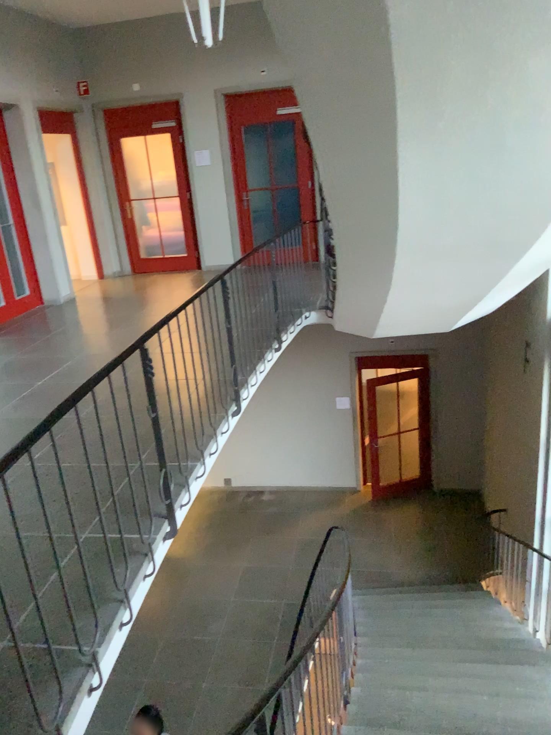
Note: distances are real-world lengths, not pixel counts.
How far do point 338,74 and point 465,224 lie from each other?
1.32 metres

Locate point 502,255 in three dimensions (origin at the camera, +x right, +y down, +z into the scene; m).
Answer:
(1.35, -0.62, 3.62)

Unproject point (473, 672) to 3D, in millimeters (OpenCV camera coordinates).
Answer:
(1489, 2333, 4555)

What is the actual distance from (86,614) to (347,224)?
91.1 inches

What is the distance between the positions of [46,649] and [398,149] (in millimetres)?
2293

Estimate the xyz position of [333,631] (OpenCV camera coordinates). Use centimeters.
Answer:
(30, 137, 308)

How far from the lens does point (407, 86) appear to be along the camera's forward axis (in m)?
2.01

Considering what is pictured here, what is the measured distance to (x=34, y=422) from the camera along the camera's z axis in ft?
14.0

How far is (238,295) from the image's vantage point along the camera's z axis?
4363mm

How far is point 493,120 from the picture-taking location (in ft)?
7.17

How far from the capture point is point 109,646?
7.47 feet

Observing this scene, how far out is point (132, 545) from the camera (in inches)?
111

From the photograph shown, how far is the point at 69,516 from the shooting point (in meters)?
1.89

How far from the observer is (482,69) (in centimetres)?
191

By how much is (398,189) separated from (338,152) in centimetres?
35

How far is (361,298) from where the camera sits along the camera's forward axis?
4777 mm

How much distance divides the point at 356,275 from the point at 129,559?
2471 mm
